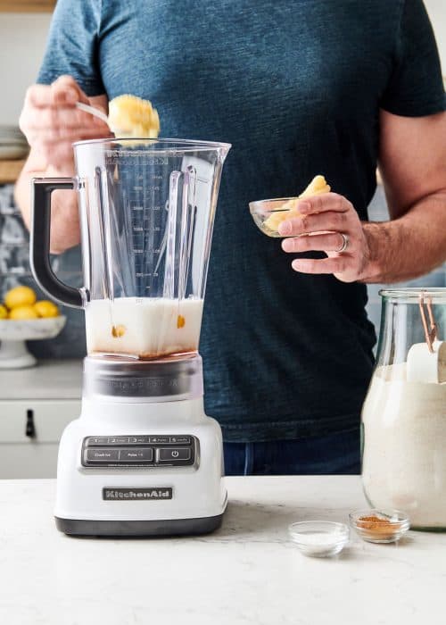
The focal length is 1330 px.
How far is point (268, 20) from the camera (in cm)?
176.9
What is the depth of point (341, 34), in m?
1.777
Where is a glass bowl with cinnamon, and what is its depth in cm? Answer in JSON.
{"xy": [379, 525], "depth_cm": 125.9}
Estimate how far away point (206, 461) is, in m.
1.288
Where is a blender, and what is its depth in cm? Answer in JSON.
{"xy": [137, 339], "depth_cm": 133.1}
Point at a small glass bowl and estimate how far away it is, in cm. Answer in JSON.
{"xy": [319, 537], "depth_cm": 124.4}
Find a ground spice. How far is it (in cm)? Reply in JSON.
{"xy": [378, 526], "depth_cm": 125.9}
